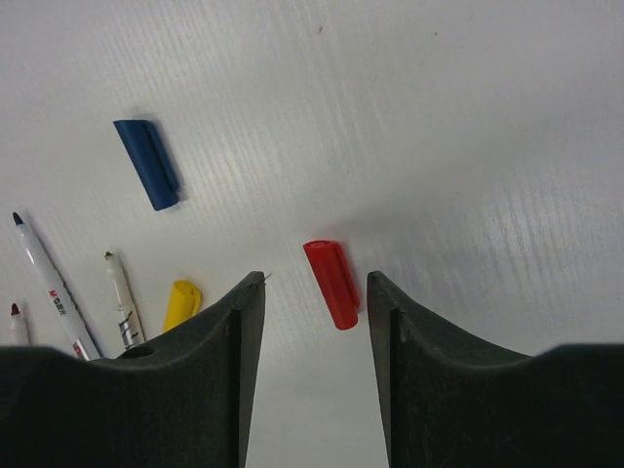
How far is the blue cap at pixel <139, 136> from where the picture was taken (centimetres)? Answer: I'd say 16.3 centimetres.
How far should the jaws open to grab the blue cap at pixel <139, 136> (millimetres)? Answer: Around 14 millimetres, I'd say.
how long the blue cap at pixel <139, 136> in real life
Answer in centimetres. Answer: I'd say 3.9 centimetres.
